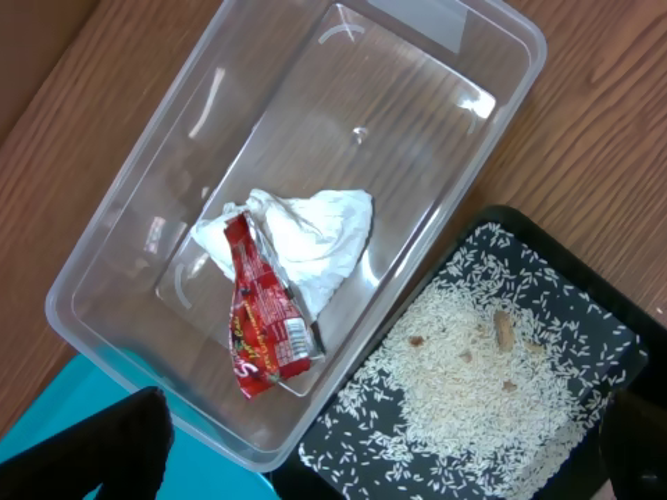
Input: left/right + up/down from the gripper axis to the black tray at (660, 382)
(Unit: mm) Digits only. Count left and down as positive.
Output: [-198, +151]
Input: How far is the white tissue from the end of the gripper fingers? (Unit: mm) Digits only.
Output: 264
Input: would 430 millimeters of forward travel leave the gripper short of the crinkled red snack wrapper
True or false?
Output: False
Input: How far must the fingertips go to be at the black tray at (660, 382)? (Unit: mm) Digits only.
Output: 309
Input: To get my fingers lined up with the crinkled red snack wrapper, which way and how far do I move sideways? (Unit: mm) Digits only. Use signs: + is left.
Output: +86
